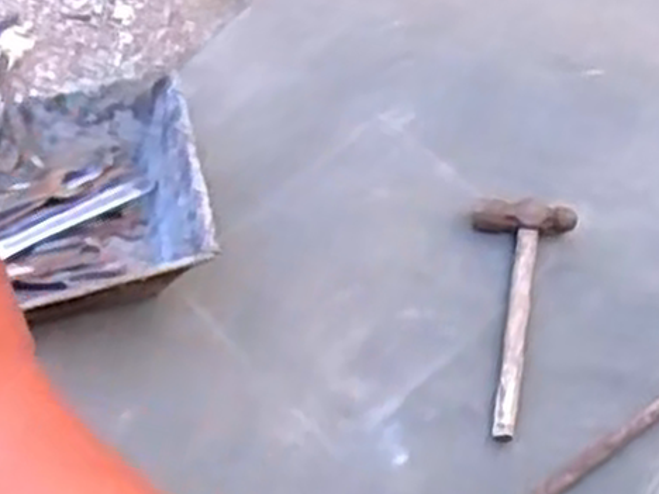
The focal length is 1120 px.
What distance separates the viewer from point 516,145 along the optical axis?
56.62 inches

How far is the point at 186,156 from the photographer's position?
1.385 m

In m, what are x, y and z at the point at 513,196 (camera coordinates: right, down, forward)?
(0.232, -0.064, 1.392)

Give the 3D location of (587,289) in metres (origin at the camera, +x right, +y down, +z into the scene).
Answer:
(0.306, 0.050, 1.305)

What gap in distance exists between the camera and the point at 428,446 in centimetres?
122.2

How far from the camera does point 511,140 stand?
1.444 m

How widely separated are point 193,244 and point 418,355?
0.288 metres

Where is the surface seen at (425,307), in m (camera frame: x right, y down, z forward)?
(0.115, 0.072, 1.322)

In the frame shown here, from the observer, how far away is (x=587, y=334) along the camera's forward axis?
1266 mm

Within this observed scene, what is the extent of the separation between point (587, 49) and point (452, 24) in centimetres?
18.8

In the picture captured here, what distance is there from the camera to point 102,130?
56.89 inches

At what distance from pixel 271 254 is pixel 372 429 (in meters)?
0.270

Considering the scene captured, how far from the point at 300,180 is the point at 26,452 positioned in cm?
118.0

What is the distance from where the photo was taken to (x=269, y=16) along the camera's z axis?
5.183 feet

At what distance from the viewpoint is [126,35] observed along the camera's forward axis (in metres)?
1.613

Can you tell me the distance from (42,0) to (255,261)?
586mm

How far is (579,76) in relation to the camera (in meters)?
1.483

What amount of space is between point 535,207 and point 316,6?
0.451 meters
